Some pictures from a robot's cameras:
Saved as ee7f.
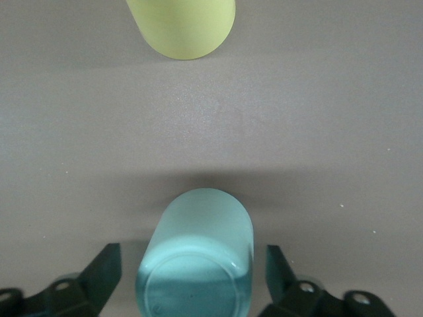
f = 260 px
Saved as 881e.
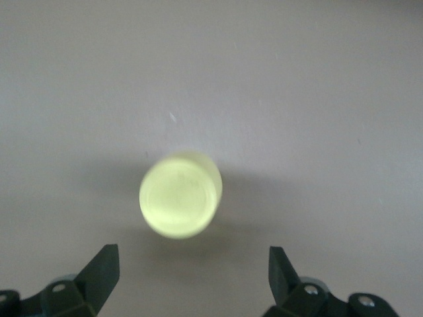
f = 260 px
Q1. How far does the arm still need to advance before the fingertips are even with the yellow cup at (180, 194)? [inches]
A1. 0.8 inches

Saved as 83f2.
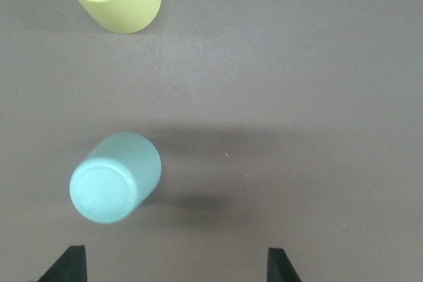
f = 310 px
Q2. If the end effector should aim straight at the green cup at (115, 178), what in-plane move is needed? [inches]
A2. left by 2.2 inches, then up by 0.9 inches

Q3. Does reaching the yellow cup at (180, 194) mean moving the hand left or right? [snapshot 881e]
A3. left

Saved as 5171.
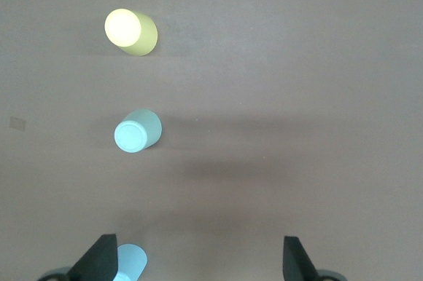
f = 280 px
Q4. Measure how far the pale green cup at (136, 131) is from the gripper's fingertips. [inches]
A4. 13.5 inches

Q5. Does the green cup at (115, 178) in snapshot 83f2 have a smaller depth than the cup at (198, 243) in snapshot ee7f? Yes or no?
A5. no

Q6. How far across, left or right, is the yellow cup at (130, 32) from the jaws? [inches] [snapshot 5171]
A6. left by 5.0 inches

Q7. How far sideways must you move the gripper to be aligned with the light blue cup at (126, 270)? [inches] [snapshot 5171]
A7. left by 6.6 inches

